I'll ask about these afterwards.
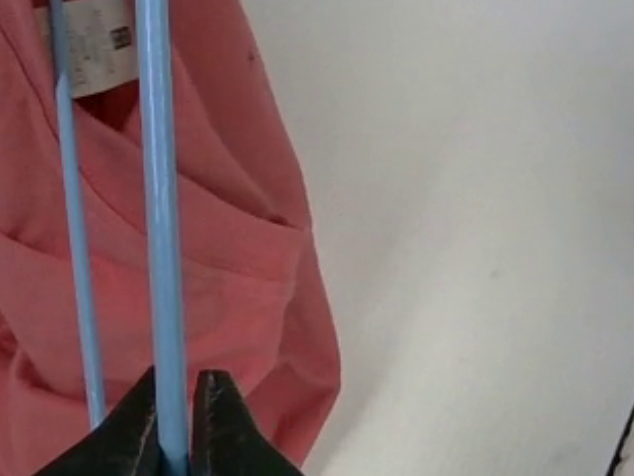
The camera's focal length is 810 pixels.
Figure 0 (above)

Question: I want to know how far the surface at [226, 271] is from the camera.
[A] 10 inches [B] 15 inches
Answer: A

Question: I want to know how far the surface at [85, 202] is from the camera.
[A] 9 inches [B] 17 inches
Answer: A

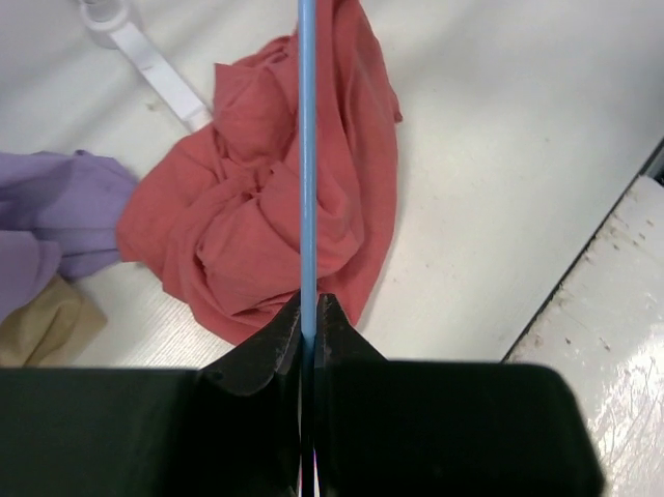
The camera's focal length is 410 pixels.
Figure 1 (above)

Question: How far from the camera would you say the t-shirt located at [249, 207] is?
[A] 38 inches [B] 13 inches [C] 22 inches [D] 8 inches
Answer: B

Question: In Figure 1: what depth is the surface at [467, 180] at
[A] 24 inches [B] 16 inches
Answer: B

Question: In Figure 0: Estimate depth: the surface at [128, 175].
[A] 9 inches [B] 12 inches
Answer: A

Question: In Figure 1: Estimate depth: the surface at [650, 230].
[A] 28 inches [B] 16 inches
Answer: B

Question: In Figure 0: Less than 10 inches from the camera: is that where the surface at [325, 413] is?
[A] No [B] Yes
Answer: A

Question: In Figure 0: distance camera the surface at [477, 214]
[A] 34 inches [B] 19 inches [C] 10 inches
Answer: B

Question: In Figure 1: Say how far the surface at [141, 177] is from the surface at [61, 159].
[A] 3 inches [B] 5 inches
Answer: A

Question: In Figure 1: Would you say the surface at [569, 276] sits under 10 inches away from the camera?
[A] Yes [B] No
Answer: B

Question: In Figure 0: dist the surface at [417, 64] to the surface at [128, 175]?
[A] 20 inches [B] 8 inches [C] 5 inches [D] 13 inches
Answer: D

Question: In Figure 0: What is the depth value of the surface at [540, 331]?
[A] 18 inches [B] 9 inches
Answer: A

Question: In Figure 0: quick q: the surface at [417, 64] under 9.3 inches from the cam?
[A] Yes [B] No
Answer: B

